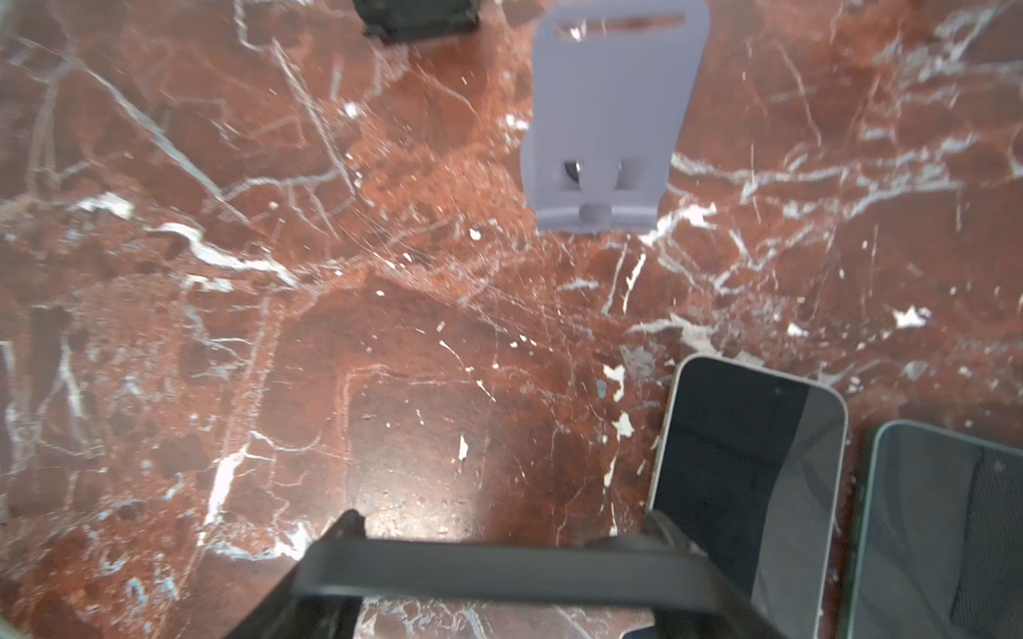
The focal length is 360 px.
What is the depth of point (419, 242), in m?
0.217
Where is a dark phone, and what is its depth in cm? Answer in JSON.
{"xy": [925, 560], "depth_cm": 14.9}
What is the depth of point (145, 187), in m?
0.257
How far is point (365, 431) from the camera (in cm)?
19.9
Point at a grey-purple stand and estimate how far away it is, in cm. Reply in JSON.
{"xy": [613, 72], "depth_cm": 12.8}
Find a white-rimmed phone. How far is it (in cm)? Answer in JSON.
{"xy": [744, 484], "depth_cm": 16.2}
